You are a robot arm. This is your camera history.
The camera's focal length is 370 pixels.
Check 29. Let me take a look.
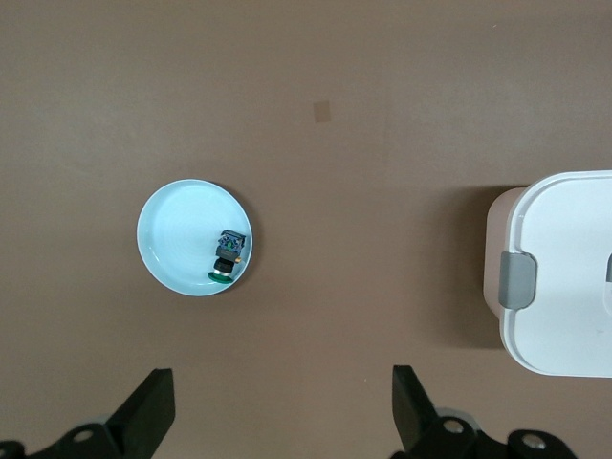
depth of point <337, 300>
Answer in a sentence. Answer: Along the camera's viewing axis, point <337, 300> is 58.9 cm out.
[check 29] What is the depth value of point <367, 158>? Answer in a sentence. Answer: From where the picture was taken, point <367, 158> is about 55.0 cm away.
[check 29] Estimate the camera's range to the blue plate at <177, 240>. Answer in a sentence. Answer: The picture puts the blue plate at <177, 240> at a depth of 59.3 cm.
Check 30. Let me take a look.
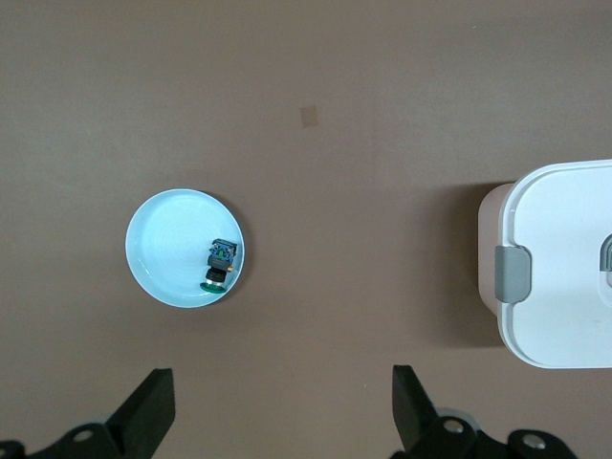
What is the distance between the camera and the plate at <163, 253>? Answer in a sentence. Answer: The estimated depth of the plate at <163, 253> from the camera is 58.2 cm.
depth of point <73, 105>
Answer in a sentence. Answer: The distance from the camera to point <73, 105> comes out to 56.1 cm.
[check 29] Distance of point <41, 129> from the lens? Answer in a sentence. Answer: The picture puts point <41, 129> at a depth of 58.4 cm.
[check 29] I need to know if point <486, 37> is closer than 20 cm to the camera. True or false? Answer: false
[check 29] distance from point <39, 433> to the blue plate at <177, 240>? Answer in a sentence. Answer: The distance from point <39, 433> to the blue plate at <177, 240> is 46.5 cm.
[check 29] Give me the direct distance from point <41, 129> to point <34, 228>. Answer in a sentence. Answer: The real-world distance between point <41, 129> and point <34, 228> is approximately 16.2 cm.
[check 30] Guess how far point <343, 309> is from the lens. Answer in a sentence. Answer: Along the camera's viewing axis, point <343, 309> is 58.1 cm out.
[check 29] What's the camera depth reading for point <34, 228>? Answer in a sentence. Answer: The distance from the camera to point <34, 228> comes out to 61.2 cm.
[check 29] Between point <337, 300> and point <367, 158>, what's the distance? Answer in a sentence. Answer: The estimated distance from point <367, 158> to point <337, 300> is 22.6 cm.
